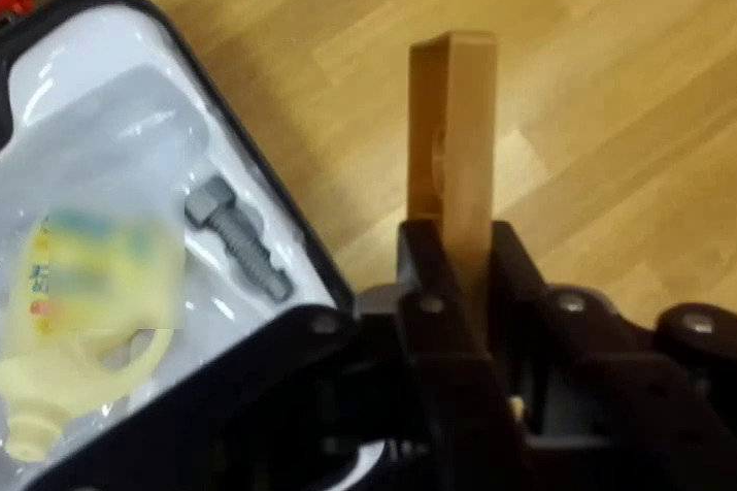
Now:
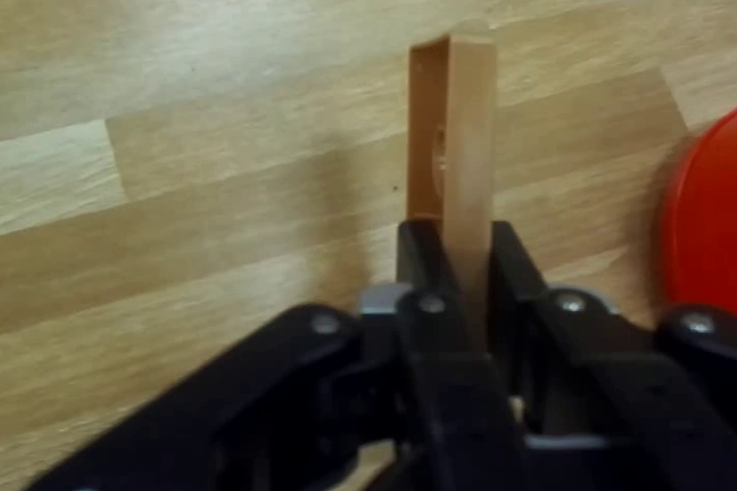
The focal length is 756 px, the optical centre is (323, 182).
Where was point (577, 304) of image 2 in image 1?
on the gripper
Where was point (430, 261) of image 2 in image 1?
on the gripper
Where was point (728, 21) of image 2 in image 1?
out of view
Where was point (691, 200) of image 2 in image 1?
out of view
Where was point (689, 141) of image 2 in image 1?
out of view
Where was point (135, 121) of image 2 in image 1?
[534, 121]
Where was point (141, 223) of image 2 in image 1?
[563, 183]
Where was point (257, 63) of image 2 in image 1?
[592, 56]
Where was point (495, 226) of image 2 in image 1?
on the gripper
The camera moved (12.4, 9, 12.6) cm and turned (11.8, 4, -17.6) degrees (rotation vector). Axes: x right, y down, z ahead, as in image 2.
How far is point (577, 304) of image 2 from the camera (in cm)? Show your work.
In image 1: it moves with the camera, so can't triangulate
Depth by eye ≈ 12.8 cm
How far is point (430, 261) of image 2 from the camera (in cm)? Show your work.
In image 1: it moves with the camera, so can't triangulate
Depth by eye ≈ 14.7 cm
